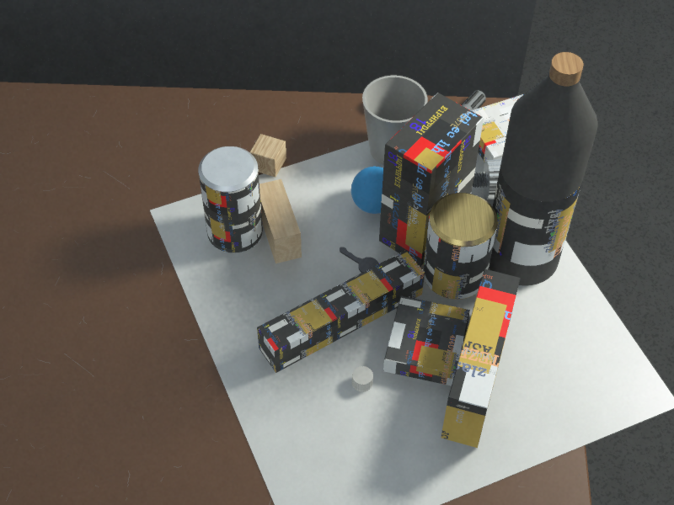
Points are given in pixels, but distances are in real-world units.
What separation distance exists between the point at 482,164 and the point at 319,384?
0.374 meters

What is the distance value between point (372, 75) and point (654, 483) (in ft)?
2.632

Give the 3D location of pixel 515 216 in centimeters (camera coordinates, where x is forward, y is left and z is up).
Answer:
(119.6, -19.2, 3.8)

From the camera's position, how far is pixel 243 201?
1.234 m

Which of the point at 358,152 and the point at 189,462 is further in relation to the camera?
the point at 358,152

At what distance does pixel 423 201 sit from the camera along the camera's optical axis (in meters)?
1.207

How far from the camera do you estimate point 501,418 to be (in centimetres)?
118.3

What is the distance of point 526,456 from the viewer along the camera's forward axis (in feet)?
3.798

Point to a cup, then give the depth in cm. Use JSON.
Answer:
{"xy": [390, 106], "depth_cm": 138.7}

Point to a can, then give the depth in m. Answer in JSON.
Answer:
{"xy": [231, 199], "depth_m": 1.223}

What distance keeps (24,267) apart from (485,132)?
1.911 feet

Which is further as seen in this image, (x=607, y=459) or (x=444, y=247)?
(x=607, y=459)

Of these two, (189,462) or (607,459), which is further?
(607,459)

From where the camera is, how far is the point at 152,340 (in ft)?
4.065

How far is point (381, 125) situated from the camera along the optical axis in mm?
1323

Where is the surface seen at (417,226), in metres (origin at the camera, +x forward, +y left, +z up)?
(1.248, -0.090, 0.029)

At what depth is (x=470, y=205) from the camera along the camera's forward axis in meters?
1.214

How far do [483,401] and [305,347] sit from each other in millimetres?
215

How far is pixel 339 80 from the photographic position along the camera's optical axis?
5.968ft
